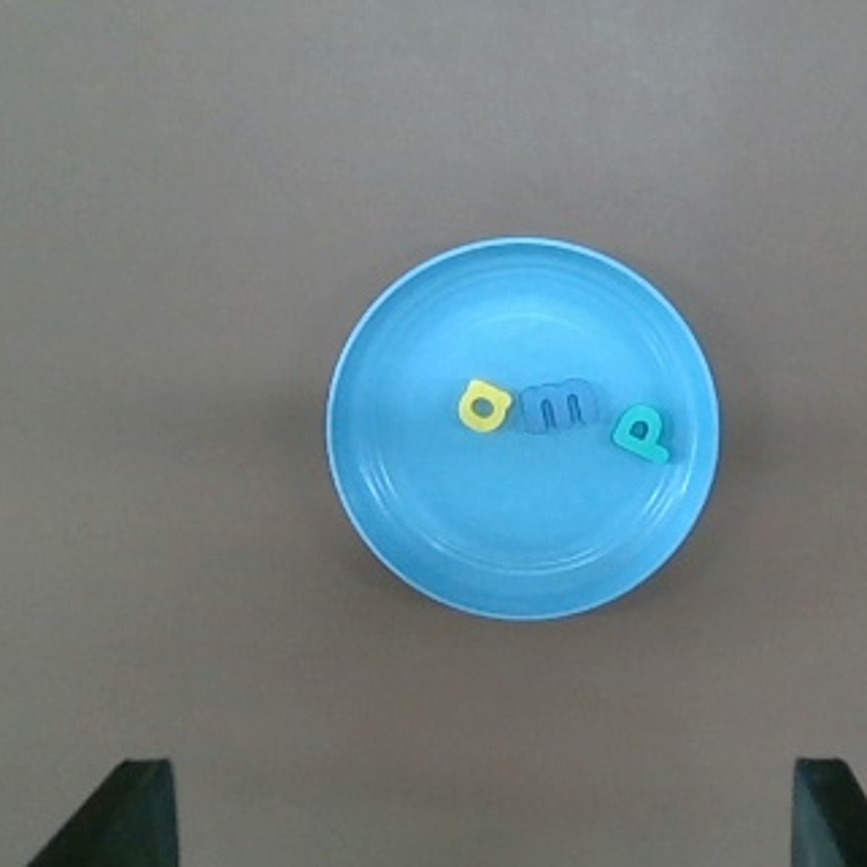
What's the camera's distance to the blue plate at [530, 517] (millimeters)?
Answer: The depth is 553 millimeters.
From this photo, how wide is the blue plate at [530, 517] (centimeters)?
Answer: It measures about 19.6 centimeters.
